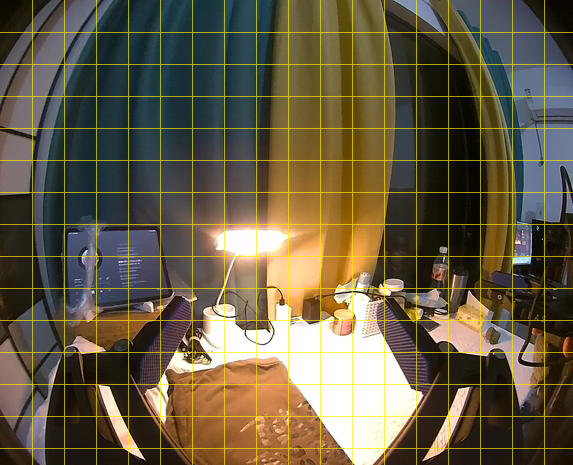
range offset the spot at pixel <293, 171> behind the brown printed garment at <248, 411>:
22.6 cm
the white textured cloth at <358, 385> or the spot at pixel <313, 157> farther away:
the spot at pixel <313, 157>
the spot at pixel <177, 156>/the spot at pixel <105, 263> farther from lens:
the spot at pixel <177, 156>
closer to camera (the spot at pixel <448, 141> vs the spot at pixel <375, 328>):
the spot at pixel <375, 328>
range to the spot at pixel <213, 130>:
40.2 cm
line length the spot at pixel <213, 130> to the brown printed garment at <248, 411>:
53.0 cm
